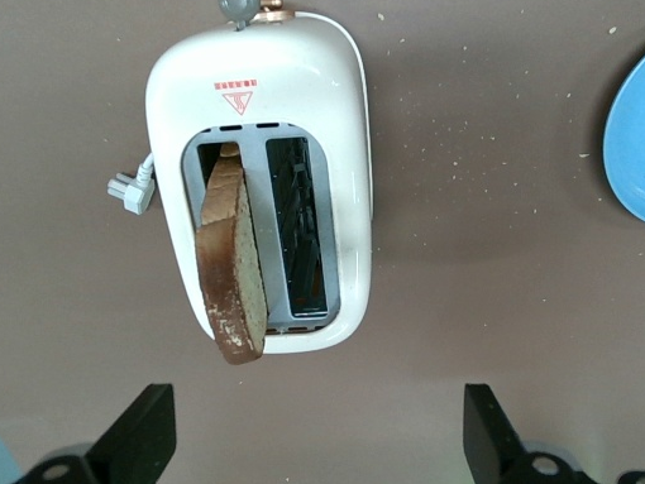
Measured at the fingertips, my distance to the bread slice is 102 mm.
